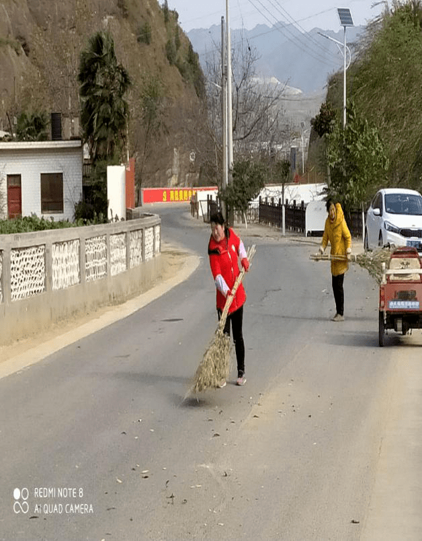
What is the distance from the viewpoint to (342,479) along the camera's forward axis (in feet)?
23.6

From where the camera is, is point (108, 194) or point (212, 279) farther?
point (108, 194)

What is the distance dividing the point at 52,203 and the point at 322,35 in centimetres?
1635

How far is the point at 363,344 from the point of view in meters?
13.6

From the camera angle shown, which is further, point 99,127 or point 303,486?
point 99,127

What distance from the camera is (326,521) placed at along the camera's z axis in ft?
20.6

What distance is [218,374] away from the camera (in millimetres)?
9867

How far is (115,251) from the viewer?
19984 mm

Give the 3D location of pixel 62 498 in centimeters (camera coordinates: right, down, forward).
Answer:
(-97, 149, 670)

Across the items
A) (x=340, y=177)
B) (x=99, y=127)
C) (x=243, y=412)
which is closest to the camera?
(x=243, y=412)

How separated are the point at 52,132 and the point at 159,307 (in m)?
36.1

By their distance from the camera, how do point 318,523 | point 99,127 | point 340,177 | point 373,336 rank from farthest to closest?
point 99,127 > point 340,177 > point 373,336 > point 318,523

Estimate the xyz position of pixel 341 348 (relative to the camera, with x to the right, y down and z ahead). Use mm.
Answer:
(1688, 1011, 13211)

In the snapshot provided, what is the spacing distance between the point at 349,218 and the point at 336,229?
2583cm

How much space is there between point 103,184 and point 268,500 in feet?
127

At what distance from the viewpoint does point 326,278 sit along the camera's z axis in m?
23.7

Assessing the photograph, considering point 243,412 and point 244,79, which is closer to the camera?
point 243,412

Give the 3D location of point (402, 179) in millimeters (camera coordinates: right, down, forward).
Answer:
(8798, -4175, 46906)

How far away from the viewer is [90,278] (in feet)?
59.5

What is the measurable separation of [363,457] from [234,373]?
146 inches

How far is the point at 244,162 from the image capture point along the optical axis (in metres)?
50.9

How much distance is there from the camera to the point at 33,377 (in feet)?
37.3

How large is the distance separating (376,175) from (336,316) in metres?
23.3
